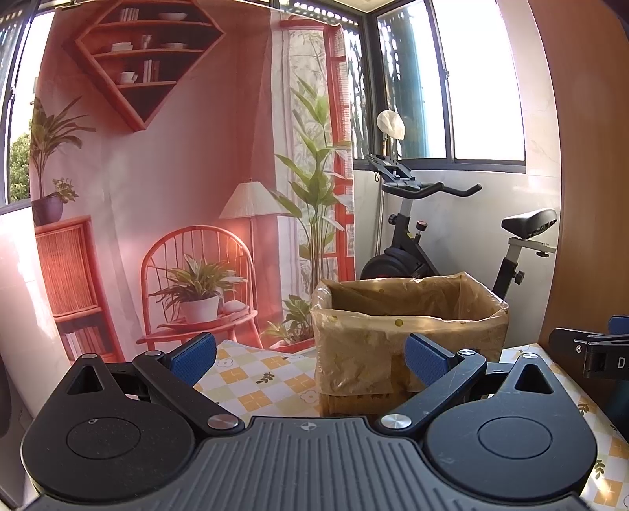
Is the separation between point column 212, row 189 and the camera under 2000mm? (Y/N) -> Y
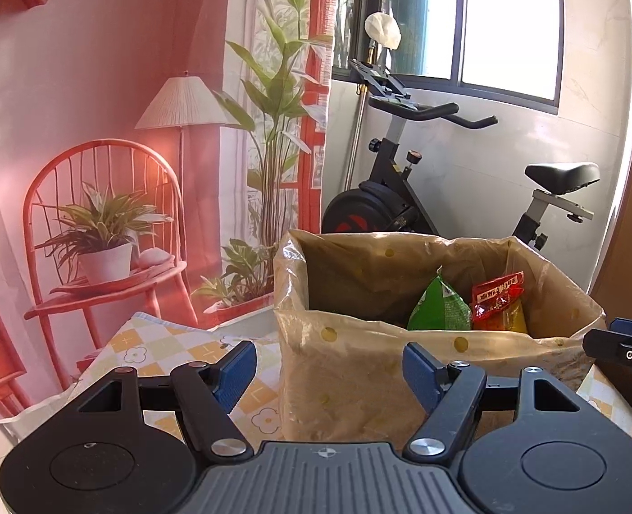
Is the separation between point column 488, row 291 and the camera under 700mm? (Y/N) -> Y
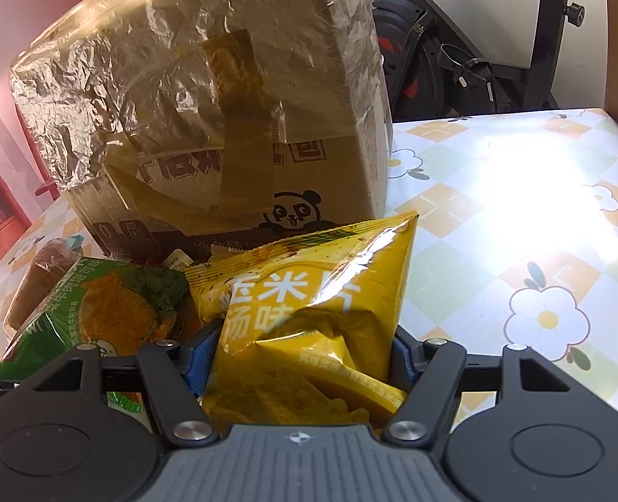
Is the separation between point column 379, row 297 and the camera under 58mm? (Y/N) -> N
